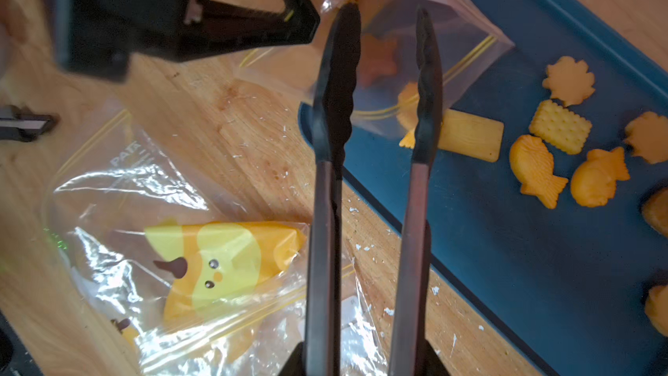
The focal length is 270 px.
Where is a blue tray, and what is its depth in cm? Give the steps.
Location: (525, 300)
Endpoints: (460, 294), (648, 58)
Size in the image = √((648 - 460)² + (294 - 58)²) = 302 px
Physical size ≈ 27.2 cm
Depth = focal length · physical size / size in the image = 270 · 27.2 / 302 = 24.3 cm
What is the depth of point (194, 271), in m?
0.215
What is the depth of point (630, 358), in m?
0.231
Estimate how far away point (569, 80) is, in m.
0.242
